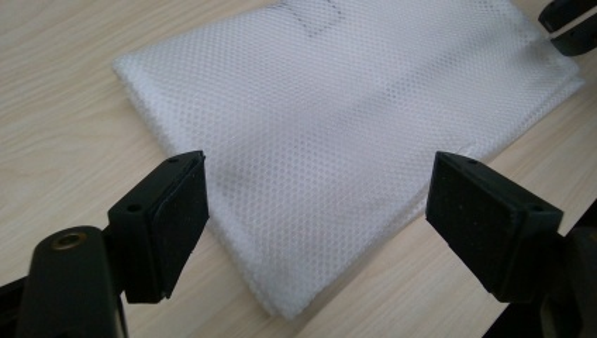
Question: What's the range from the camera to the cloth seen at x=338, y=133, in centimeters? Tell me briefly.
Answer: The estimated depth of the cloth seen at x=338, y=133 from the camera is 21.8 centimeters.

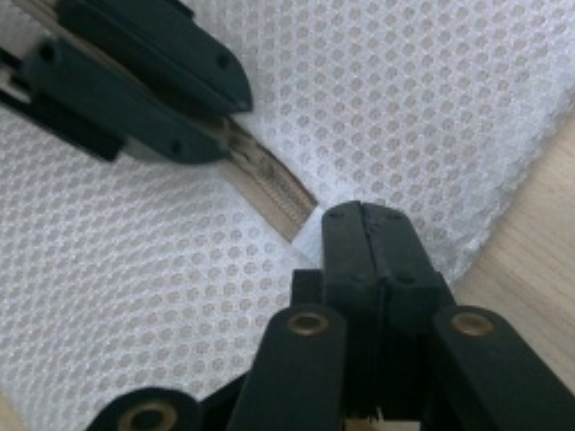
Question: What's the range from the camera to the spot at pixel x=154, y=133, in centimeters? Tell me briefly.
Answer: The estimated depth of the spot at pixel x=154, y=133 from the camera is 9.6 centimeters.

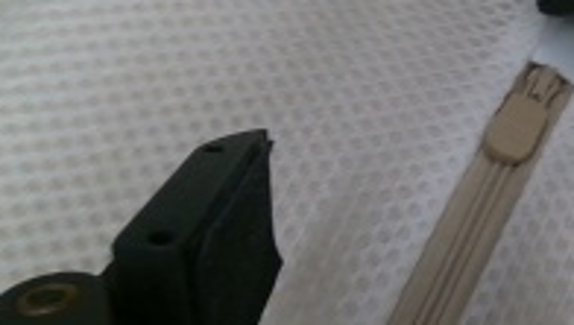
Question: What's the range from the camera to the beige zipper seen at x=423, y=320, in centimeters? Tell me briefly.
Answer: The estimated depth of the beige zipper seen at x=423, y=320 from the camera is 12.8 centimeters.

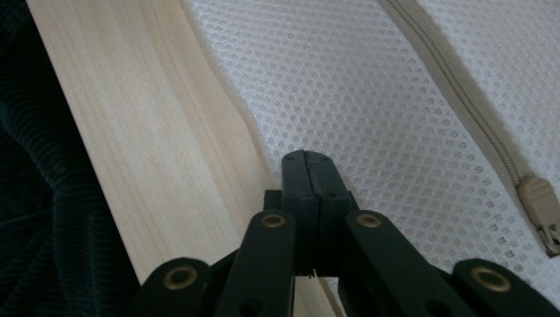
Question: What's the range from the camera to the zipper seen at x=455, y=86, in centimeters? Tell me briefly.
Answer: The estimated depth of the zipper seen at x=455, y=86 from the camera is 11.4 centimeters.

